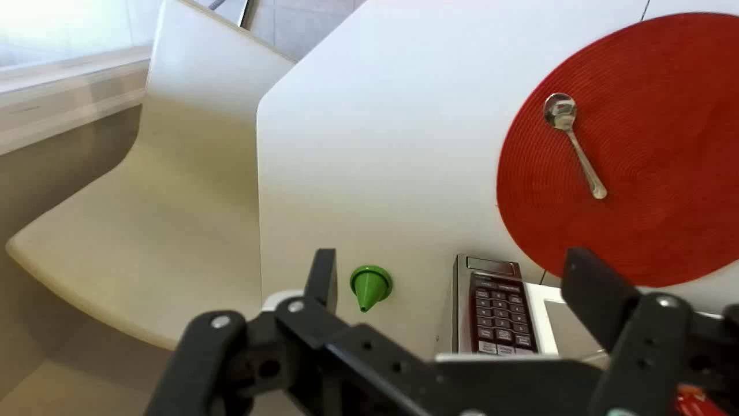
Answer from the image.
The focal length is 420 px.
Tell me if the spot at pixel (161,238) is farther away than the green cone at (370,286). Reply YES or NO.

YES

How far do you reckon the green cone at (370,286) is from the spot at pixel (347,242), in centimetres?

7.9cm

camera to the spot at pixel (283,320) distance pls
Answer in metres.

0.110m

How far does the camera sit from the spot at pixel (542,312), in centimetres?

56.8cm

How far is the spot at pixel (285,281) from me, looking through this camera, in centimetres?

73.3cm

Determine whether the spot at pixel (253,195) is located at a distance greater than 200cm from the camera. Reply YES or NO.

NO

